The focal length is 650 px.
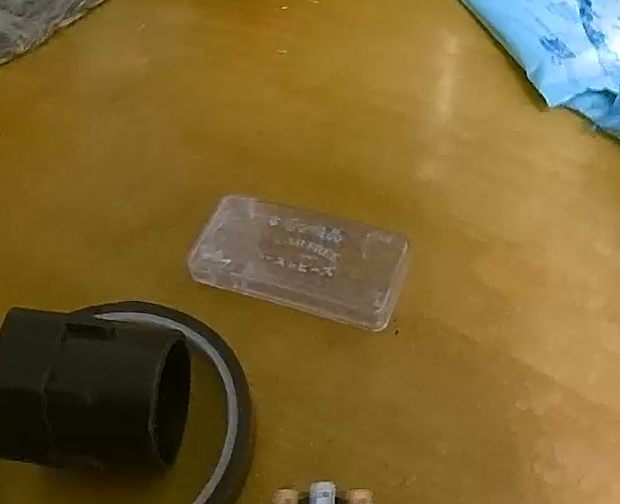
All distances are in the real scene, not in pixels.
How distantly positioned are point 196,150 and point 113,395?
133 mm

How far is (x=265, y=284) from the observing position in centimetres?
21.0

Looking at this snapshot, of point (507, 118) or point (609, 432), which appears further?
point (507, 118)

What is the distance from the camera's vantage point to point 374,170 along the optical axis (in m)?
0.248

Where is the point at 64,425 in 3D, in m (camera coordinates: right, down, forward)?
(-0.061, 0.040, 0.150)

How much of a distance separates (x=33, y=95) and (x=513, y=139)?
22.0cm

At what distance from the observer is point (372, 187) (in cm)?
24.2

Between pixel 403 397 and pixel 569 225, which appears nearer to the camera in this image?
pixel 403 397

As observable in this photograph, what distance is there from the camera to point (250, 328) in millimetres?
205

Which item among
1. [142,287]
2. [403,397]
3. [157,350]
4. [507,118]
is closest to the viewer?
[157,350]

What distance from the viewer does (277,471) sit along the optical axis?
17.4 centimetres

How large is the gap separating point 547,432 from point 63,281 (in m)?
0.167

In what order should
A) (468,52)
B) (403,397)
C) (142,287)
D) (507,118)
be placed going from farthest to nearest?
1. (468,52)
2. (507,118)
3. (142,287)
4. (403,397)

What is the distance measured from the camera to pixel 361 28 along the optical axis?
0.315m

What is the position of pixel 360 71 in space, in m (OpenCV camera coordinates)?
(0.022, -0.082, 0.291)

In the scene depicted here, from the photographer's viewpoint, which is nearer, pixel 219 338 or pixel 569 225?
pixel 219 338

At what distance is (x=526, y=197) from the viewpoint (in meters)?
0.238

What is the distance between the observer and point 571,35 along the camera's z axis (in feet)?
0.895

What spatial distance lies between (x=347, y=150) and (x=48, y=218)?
0.118m

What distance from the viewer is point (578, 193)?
0.785 ft

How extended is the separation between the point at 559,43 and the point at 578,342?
0.144m

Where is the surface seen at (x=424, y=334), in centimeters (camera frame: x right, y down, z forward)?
(3.5, 2.5, 20.1)

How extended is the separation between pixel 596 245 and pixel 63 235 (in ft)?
0.636
